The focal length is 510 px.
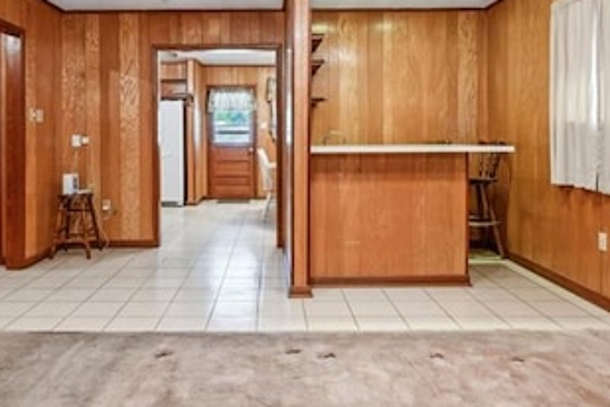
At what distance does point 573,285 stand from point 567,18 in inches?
79.7

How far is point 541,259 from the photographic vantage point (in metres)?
4.68

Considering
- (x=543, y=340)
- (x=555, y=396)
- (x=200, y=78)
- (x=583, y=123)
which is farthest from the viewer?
(x=200, y=78)

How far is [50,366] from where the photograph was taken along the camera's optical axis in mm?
2642

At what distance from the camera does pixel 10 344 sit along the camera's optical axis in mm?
2886

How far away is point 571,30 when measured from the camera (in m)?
3.89

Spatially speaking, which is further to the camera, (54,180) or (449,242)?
(54,180)

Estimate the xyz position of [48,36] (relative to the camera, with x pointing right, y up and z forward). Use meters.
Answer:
(-2.62, 1.70, 4.79)

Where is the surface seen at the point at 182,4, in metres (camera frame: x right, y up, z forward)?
(-1.29, 2.08, 5.00)

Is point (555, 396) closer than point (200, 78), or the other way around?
point (555, 396)

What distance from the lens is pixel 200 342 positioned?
3.01m

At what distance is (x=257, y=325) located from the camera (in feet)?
10.9

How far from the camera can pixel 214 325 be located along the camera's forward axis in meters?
3.31

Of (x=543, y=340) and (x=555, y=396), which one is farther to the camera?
(x=543, y=340)

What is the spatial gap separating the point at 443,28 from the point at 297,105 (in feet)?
8.58

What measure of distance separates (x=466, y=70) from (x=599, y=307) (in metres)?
2.73

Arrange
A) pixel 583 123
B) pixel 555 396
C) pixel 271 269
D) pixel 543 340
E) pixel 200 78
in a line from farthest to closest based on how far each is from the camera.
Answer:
pixel 200 78
pixel 271 269
pixel 583 123
pixel 543 340
pixel 555 396

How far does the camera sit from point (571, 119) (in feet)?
13.1

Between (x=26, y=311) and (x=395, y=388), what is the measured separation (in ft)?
8.23

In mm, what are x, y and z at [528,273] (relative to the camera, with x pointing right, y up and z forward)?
(1920, -568, 4808)

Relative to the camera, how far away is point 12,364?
2.64 metres

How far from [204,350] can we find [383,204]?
1.88m

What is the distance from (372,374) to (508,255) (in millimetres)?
3113
